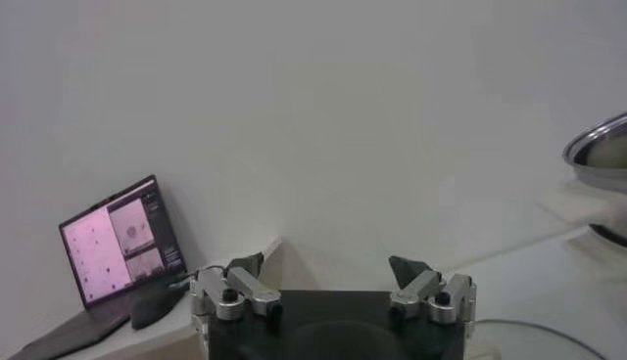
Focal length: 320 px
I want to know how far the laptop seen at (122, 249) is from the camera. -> It's 83.0 cm away.
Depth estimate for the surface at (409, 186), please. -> About 65.2 cm from the camera.
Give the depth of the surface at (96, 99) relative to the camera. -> Depth: 82.0 cm.
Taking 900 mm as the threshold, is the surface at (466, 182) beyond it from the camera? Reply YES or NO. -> NO
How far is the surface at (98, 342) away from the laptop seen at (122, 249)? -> The distance is about 35.0 cm.
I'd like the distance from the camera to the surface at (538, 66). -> Somewhere near 55.8 cm.
